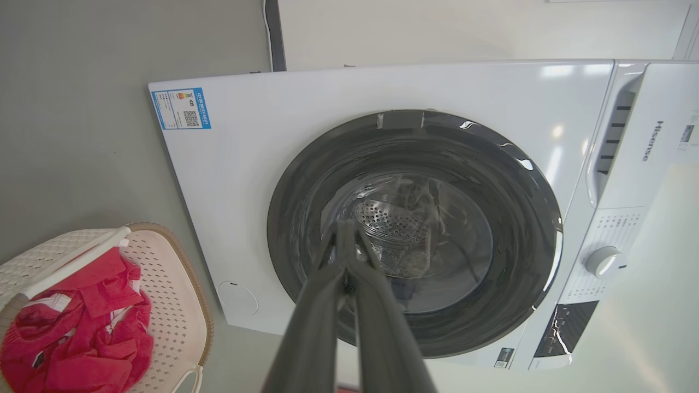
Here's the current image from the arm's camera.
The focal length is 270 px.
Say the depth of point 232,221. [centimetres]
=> 52.6
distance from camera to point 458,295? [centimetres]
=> 50.8
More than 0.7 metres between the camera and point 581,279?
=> No.
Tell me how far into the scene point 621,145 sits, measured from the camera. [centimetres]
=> 37.4
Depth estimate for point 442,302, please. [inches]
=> 20.6
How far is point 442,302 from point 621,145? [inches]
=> 15.0
